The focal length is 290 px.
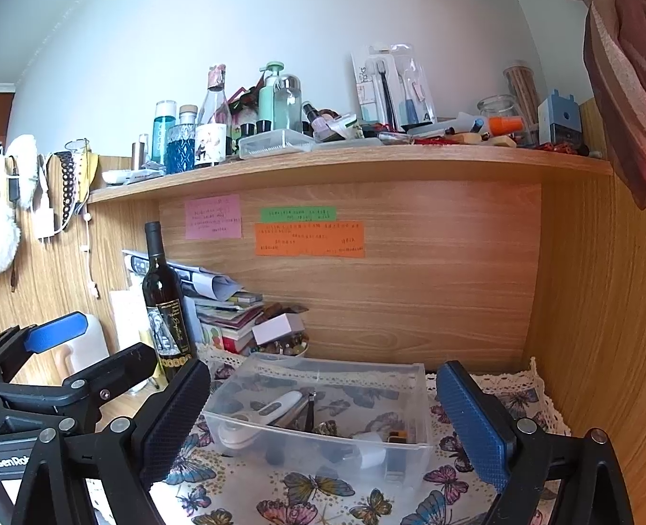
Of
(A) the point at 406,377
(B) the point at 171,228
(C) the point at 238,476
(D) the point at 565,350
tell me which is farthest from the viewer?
(B) the point at 171,228

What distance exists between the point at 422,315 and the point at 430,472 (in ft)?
0.909

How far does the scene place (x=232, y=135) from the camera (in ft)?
1.258

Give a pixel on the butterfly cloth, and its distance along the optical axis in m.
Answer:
(310, 516), 0.206 m

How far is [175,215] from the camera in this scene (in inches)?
23.10

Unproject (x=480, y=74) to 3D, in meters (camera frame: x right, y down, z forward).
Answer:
(0.276, -0.339, 0.385)

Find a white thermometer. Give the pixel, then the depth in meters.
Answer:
(273, 410), 0.356 meters

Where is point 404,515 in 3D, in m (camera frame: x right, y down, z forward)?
(0.081, 0.244, 0.199)

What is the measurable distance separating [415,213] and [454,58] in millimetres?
307

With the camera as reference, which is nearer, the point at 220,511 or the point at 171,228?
the point at 220,511

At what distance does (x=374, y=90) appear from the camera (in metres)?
0.396

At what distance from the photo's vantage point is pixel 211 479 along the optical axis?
24.7 cm

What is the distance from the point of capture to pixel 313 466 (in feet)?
0.855

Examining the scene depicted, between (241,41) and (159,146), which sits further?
(241,41)

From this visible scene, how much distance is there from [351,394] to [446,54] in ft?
1.990

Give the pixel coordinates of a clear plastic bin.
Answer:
(417, 445)

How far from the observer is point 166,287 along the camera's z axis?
0.413 meters

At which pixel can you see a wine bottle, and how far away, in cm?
[165,313], 40.8 cm

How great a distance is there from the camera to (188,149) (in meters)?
0.358

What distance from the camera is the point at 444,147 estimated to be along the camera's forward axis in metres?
0.235

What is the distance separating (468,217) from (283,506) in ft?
1.548
